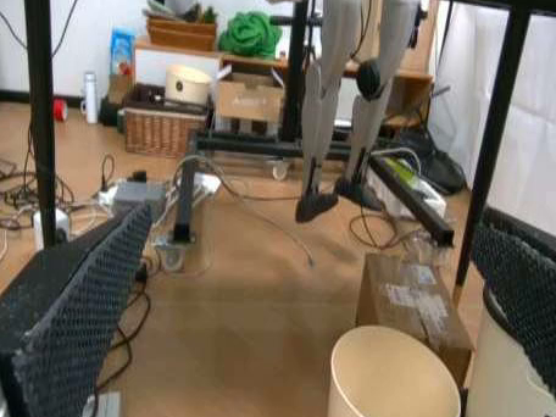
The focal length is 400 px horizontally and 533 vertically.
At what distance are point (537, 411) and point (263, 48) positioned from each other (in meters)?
2.040

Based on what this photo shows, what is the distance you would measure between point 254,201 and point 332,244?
422 mm

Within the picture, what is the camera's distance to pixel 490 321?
581 millimetres

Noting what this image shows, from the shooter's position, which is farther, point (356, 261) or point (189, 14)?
point (189, 14)

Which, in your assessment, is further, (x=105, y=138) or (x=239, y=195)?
(x=105, y=138)

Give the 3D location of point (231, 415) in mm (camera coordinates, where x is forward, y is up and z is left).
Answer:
(905, -358, 107)

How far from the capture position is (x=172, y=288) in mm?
1246

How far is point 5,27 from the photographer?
92.33 inches

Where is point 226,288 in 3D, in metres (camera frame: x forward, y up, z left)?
(1.283, -0.196, 0.167)

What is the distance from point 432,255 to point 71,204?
142.0 centimetres

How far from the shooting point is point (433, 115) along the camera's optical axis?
2395mm

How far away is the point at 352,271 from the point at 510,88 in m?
0.674

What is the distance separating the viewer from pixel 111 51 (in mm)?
2271

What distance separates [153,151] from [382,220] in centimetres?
119.5

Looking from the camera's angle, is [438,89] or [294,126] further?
[438,89]

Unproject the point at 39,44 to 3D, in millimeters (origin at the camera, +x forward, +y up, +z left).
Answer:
(858, 268, 519)

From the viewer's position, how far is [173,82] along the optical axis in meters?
2.016

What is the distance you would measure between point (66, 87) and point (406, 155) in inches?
83.58

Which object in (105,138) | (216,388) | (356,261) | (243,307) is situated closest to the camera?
(216,388)

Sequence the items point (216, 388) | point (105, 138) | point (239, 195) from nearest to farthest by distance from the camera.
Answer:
point (216, 388) < point (239, 195) < point (105, 138)

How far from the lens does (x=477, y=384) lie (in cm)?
61.3

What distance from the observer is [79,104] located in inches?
98.91

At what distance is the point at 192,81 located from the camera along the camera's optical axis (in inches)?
80.04
